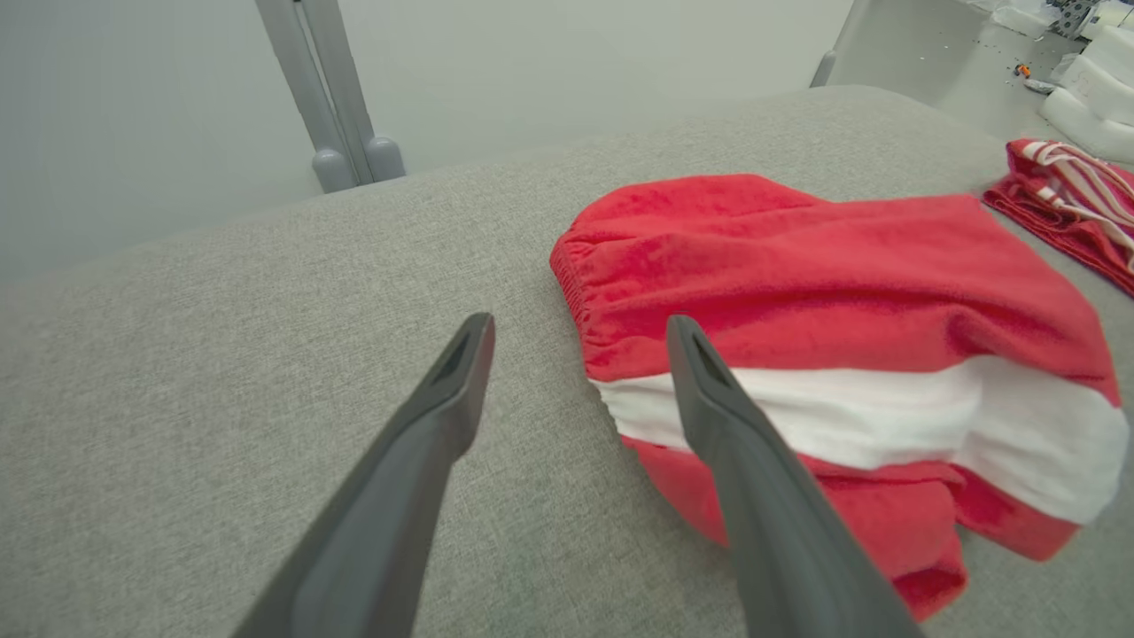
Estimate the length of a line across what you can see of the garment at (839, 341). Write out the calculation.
Real size: about 16.6 cm
Edges: (758, 176), (961, 589)
Size in pixels = sqrt((961 - 758)^2 + (589 - 176)^2) = 460 px
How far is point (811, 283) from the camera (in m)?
0.122
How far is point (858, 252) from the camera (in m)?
0.129
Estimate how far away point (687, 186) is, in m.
0.205
